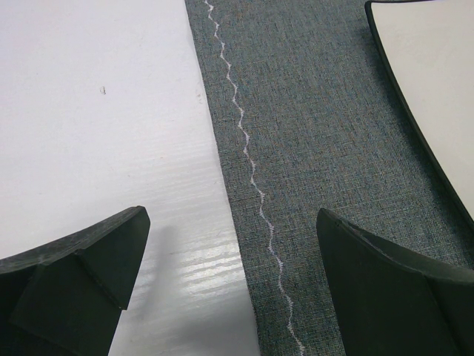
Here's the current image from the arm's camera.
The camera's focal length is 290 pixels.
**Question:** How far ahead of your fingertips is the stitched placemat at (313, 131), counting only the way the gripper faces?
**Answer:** 75 millimeters

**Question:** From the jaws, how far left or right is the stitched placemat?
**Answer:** right 55 millimeters

